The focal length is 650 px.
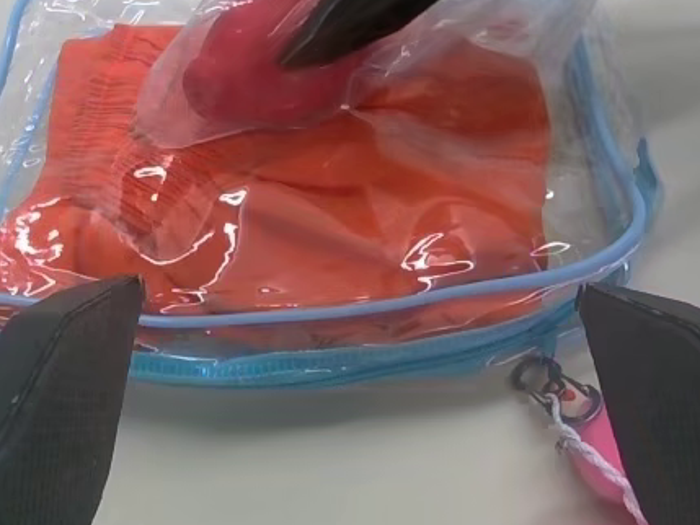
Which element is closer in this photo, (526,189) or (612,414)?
(612,414)

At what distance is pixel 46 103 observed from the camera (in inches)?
10.98

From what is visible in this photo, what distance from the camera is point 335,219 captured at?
0.21 meters

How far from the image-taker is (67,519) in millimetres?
70

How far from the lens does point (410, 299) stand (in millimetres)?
183

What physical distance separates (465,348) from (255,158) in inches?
3.78

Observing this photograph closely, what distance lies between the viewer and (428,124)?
22.8cm

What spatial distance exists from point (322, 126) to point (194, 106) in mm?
45

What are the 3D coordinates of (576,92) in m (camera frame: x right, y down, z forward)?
(0.084, -0.063, 0.241)

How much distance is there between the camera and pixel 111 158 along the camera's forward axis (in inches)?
8.80

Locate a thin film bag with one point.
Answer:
(485,13)

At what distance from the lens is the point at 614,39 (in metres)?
0.25

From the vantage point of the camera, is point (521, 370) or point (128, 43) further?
point (128, 43)

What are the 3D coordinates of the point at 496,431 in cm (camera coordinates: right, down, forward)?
(4.2, 4.8, 18.5)

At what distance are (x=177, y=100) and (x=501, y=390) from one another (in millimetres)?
144

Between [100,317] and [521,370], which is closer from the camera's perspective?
[100,317]

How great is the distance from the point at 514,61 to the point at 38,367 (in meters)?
0.22

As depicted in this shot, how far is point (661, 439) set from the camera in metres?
0.08
